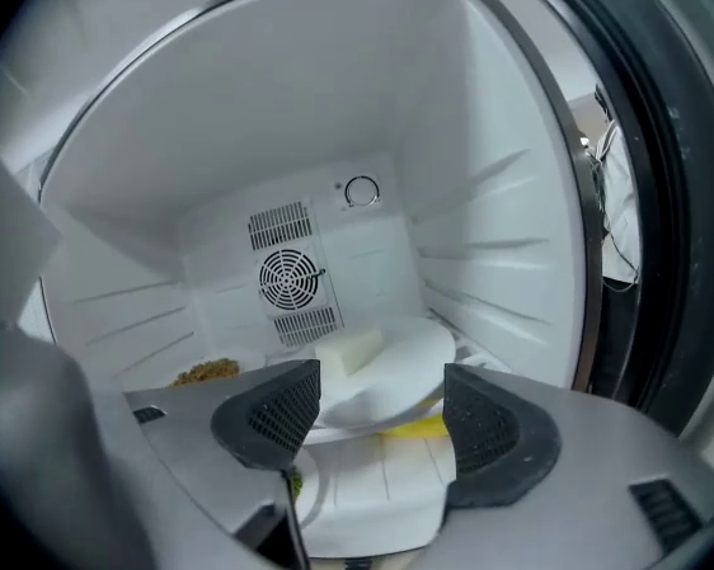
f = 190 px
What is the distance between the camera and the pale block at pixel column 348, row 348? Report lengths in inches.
Roughly 5.9 inches.

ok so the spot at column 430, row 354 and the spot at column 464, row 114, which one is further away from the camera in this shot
That would be the spot at column 430, row 354.

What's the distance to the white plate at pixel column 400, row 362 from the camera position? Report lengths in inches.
Somewhere near 5.4 inches.

